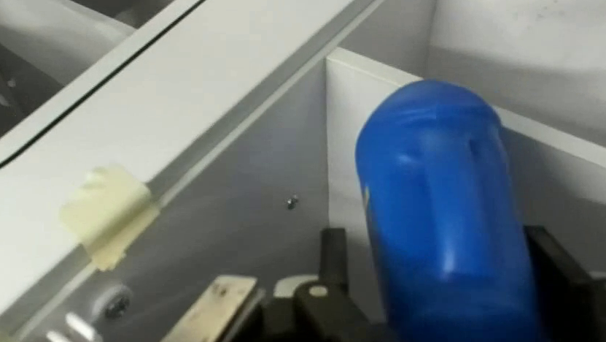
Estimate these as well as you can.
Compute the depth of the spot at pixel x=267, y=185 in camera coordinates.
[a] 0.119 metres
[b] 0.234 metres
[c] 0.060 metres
[b] 0.234 metres
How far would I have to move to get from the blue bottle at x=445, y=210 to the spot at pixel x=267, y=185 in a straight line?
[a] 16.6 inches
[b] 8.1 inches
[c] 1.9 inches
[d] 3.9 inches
[d] 3.9 inches
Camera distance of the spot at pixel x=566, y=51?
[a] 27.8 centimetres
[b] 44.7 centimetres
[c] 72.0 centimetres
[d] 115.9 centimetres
[a] 27.8 centimetres
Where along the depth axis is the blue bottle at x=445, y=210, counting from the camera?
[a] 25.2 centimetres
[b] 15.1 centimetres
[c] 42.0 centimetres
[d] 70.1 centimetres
[b] 15.1 centimetres
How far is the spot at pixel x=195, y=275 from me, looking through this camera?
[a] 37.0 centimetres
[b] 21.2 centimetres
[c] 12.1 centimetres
[b] 21.2 centimetres
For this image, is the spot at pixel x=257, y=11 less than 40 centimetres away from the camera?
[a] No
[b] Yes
[b] Yes
